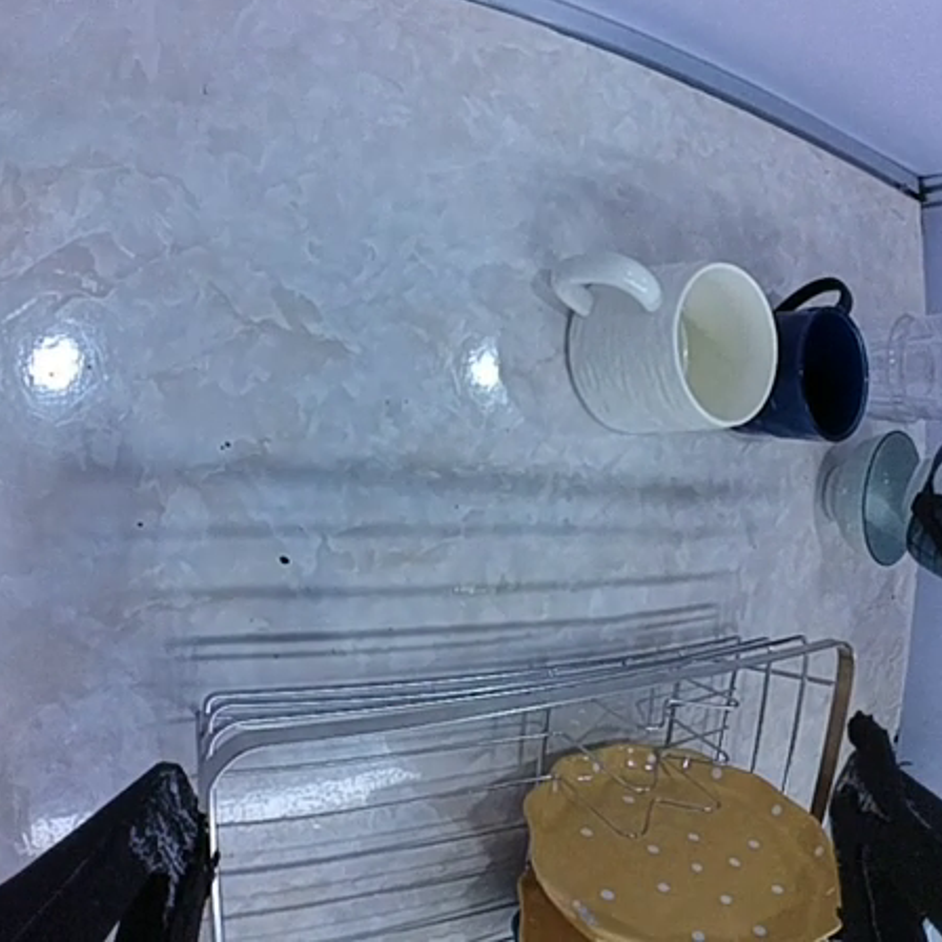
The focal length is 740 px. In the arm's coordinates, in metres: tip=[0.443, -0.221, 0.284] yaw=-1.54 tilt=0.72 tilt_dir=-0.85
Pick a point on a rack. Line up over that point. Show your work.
Rack: at (358, 711)
Going straight down, the gripper lands at: (181, 547)
Offset right in the image ≈ 0.084 m
Offset up in the image ≈ -0.096 m
Image right, in the arm's axes = (cos(yaw), sin(yaw)) = (cos(-1.54), sin(-1.54)) = (0.031, -1.000)
Image up, in the arm's axes = (-sin(yaw), cos(yaw)) = (1.000, 0.031)
Move = offset right * image right + offset up * image up = 0.084 * (0.031, -1.000) + (-0.096) * (1.000, 0.031) = (-0.093, -0.087) m
Target = tip + move = (0.443, -0.221) + (-0.093, -0.087) = (0.350, -0.308) m
Length of the move = sqrt((-0.093)^2 + (-0.087)^2) = 0.127 m
Already lined up (within 0.02 m)? 0.127 >= 0.02, so no
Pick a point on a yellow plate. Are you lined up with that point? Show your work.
Yellow plate: at (692, 861)
Going straight down, the gripper lands at: (181, 547)
Offset right in the image ≈ 0.232 m
Offset up in the image ≈ -0.195 m
Image right, in the arm's axes = (cos(yaw), sin(yaw)) = (cos(-1.54), sin(-1.54)) = (0.031, -1.000)
Image up, in the arm's axes = (-sin(yaw), cos(yaw)) = (1.000, 0.031)
Move = offset right * image right + offset up * image up = 0.232 * (0.031, -1.000) + (-0.195) * (1.000, 0.031) = (-0.188, -0.238) m
Target = tip + move = (0.443, -0.221) + (-0.188, -0.238) = (0.255, -0.459) m
Length of the move = sqrt((-0.188)^2 + (-0.238)^2) = 0.303 m
Lined up (within 0.02 m)? 0.303 >= 0.02, so no
